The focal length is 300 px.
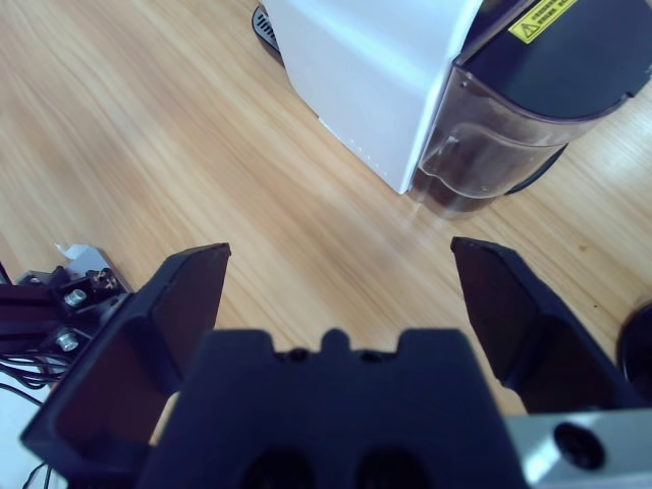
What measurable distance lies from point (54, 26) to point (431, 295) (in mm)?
608

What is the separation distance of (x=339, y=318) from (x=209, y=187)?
0.654 ft

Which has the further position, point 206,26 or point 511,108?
point 206,26

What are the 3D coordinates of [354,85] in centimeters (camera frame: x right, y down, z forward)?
(1.4, -12.5, 21.8)

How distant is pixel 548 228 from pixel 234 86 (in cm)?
36.8

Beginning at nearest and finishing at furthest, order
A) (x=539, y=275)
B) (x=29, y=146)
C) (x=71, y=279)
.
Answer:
1. (x=539, y=275)
2. (x=71, y=279)
3. (x=29, y=146)

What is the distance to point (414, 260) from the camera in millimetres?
297

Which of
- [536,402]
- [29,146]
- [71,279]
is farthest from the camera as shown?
[29,146]

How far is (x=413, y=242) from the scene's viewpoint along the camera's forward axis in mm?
300

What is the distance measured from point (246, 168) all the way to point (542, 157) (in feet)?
0.886

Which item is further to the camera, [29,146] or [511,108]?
[29,146]

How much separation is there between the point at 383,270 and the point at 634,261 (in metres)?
0.234

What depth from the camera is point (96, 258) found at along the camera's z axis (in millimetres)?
319

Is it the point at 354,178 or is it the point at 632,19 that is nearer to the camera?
the point at 632,19

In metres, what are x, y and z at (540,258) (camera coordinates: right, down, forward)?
(0.195, 0.000, 0.286)

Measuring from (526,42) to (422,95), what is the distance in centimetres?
5.2

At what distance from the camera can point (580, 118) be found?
0.436ft

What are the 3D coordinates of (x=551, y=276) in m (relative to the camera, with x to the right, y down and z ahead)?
(0.204, 0.017, 0.282)

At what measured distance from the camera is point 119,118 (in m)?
0.356

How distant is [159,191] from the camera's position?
335 mm

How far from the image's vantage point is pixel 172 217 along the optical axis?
0.328 metres

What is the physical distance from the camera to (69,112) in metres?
0.365

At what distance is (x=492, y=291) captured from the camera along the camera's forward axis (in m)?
0.100
